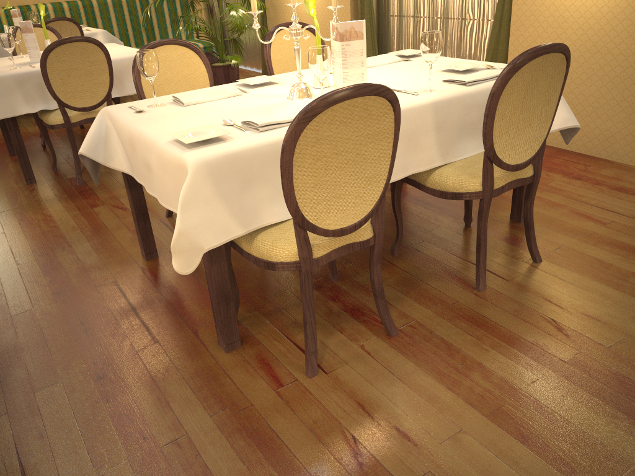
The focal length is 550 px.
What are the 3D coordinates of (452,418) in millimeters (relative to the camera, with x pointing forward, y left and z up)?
(1662, -408, -546)

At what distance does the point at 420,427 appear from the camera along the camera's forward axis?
164 centimetres

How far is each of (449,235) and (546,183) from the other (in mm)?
910

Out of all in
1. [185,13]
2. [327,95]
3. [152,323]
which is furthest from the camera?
[185,13]

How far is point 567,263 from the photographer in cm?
242

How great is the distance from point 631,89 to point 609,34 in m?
0.36

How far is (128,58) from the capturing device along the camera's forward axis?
3932mm

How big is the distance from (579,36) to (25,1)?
6740mm

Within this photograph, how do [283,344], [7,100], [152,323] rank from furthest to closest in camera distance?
[7,100] > [152,323] > [283,344]

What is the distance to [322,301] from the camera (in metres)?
2.28

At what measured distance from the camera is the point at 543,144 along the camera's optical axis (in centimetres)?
219

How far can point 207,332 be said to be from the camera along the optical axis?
215cm

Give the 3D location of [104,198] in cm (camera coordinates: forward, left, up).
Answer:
(353, 137, 25)

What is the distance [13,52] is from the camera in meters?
4.70

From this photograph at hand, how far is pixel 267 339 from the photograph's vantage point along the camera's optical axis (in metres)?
2.08

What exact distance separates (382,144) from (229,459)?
104cm

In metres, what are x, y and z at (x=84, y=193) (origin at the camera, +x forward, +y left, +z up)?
(3.65, 1.54, 0.30)

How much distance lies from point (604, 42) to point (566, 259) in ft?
5.45

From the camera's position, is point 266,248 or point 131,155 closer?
point 266,248

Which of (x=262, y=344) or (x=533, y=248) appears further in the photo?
(x=533, y=248)

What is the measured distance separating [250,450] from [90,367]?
76 centimetres

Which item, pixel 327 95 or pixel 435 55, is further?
pixel 435 55

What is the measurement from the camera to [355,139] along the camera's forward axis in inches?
63.8
